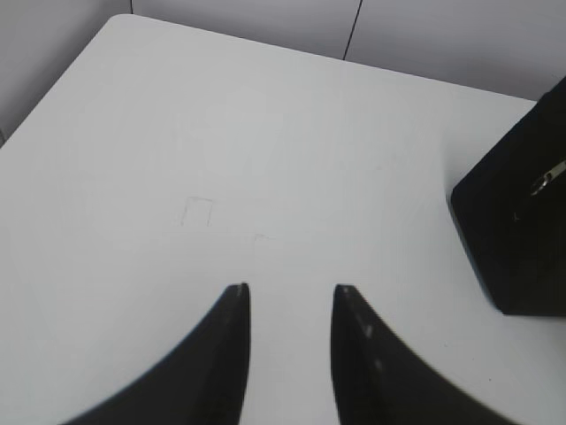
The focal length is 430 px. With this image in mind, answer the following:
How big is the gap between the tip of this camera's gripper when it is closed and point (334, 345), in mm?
14

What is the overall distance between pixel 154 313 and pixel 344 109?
1.166 feet

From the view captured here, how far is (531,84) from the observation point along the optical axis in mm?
683

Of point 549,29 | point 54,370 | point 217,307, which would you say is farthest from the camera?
point 549,29

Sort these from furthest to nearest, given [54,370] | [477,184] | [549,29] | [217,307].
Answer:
[549,29], [477,184], [54,370], [217,307]

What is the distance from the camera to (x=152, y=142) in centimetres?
46.5

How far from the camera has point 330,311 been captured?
0.364m

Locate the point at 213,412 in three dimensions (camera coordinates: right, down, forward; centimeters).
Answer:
(-1.1, 3.3, 6.8)

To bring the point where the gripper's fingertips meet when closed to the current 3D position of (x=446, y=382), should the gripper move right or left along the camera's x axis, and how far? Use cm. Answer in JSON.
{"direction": "right", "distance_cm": 2.6}

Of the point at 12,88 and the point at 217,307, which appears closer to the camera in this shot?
the point at 217,307

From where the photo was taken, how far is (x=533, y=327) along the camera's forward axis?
0.383 m

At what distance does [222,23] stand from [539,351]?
1.903ft

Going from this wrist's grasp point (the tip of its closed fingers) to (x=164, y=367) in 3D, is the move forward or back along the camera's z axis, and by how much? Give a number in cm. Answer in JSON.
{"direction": "back", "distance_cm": 4.2}

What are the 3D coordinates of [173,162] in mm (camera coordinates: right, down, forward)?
(-116, -39, 451)

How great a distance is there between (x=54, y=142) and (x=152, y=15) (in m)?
0.318

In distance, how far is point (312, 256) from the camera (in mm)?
400

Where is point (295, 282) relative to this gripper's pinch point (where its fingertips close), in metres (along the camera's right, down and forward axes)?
(0.007, 0.040, 0.259)

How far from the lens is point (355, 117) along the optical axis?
55.9 cm

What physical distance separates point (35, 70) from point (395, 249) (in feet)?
1.418

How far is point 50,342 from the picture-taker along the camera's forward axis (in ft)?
1.024

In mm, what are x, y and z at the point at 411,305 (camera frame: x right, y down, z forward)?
(110, 91, 381)

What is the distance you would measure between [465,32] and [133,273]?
565 millimetres

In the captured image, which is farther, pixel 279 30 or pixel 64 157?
pixel 279 30

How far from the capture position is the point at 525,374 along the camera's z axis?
351 mm

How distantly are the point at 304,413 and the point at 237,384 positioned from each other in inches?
9.48

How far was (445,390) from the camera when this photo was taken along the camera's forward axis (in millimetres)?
72

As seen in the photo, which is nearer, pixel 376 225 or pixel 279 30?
pixel 376 225
